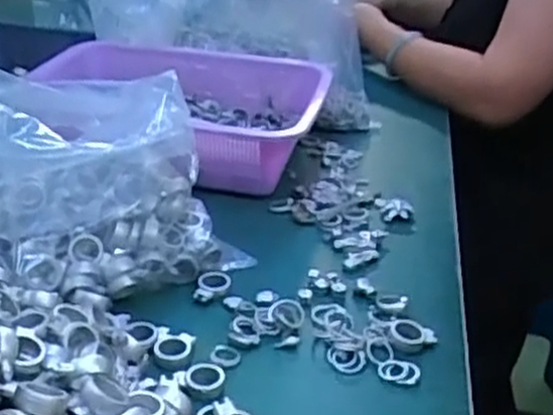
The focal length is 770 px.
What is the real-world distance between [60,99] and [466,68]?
457 millimetres

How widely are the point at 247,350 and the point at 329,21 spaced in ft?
1.399

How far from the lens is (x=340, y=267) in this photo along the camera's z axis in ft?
2.048

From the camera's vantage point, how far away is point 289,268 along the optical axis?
2.036ft

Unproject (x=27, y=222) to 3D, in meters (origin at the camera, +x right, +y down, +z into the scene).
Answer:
(-0.188, 0.011, 0.577)

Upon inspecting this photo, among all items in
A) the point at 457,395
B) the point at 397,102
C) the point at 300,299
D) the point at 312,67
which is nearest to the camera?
the point at 457,395

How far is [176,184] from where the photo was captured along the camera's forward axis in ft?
2.040

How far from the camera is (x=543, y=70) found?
0.862m

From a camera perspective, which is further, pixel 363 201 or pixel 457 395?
pixel 363 201

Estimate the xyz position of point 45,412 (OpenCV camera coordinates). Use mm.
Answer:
(-114, 102, 380)

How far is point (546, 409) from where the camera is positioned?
59.33 inches

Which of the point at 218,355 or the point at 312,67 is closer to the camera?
the point at 218,355

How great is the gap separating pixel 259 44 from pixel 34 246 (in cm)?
44.0

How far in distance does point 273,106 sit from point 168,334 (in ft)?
1.180

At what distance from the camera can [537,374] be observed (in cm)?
147.7

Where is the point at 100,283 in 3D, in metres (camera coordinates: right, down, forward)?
(-0.128, 0.055, 0.558)

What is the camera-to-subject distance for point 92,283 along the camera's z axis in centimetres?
55.3

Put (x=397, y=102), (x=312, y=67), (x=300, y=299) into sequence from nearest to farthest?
1. (x=300, y=299)
2. (x=312, y=67)
3. (x=397, y=102)

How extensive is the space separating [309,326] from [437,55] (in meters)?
0.437

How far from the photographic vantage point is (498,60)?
2.829ft

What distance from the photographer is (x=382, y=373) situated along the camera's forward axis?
52.2 cm

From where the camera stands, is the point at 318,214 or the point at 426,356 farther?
the point at 318,214

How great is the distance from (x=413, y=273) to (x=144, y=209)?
0.219 meters
